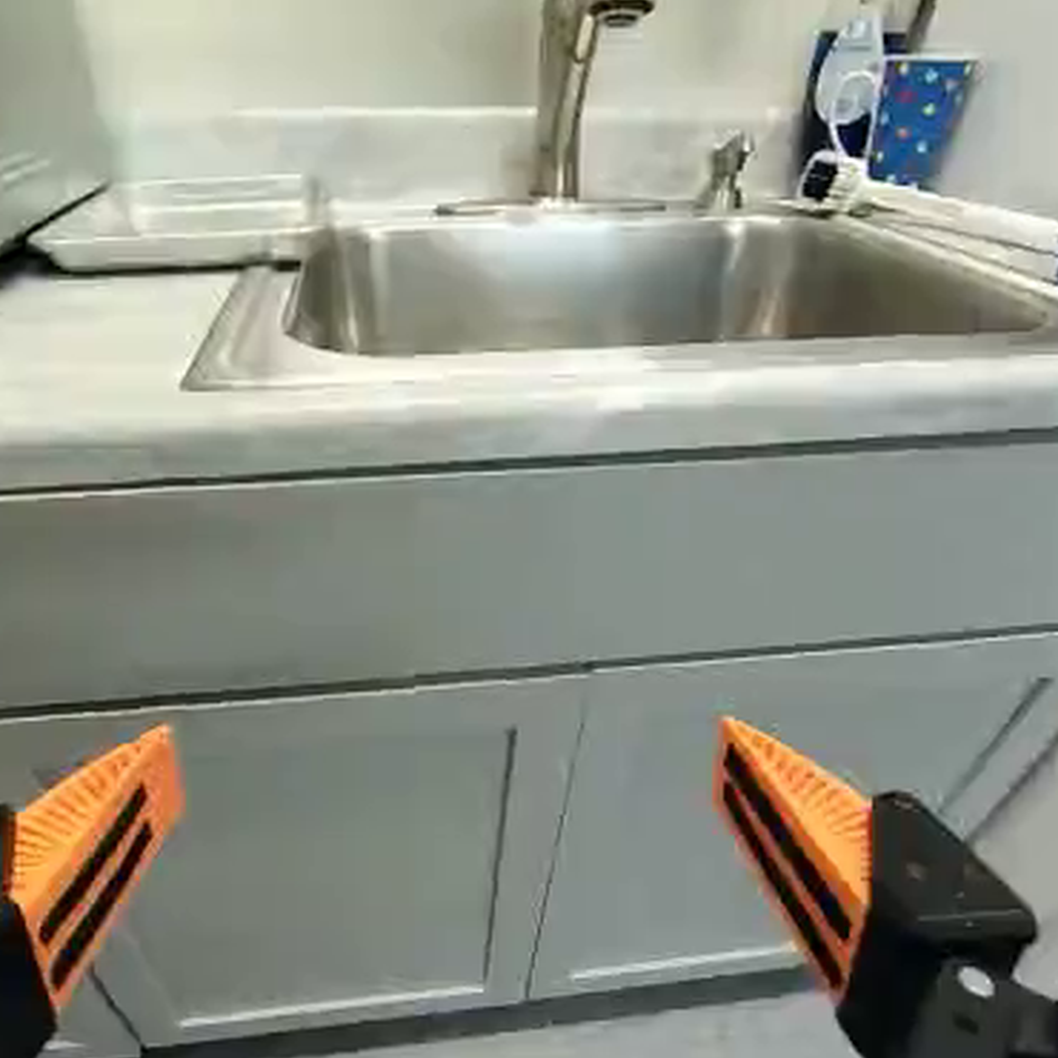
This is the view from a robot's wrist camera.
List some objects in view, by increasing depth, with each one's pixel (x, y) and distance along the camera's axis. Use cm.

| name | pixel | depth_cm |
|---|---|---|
| blue polka dot cup | [922, 95] | 66.9 |
| clear plastic tray | [218, 221] | 73.2 |

